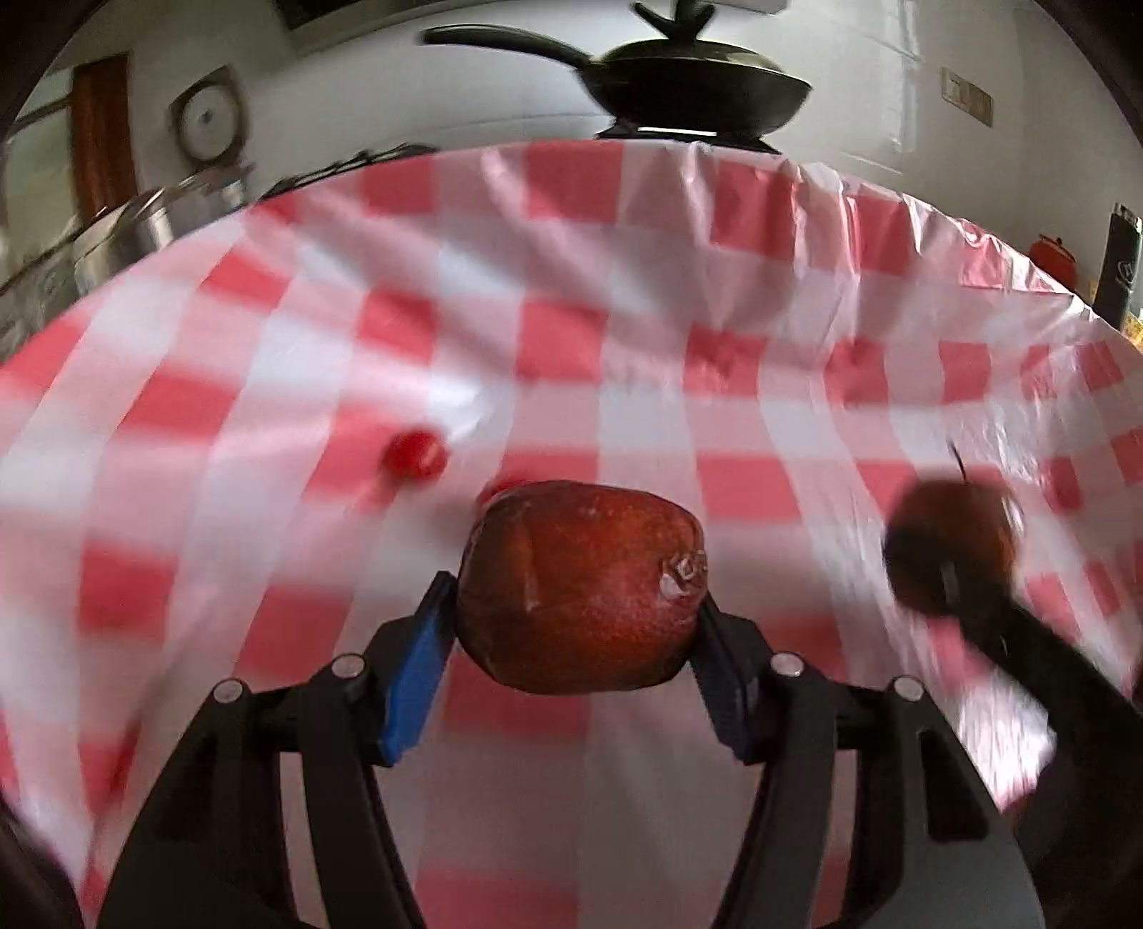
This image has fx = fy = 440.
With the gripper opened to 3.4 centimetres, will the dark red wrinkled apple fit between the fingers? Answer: no
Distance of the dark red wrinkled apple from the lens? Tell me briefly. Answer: It's roughly 8.7 centimetres from the lens.
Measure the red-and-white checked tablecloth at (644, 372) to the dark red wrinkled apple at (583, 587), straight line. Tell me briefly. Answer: Roughly 23.4 centimetres in a straight line.
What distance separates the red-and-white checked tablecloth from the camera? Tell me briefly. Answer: It's 29.7 centimetres away.
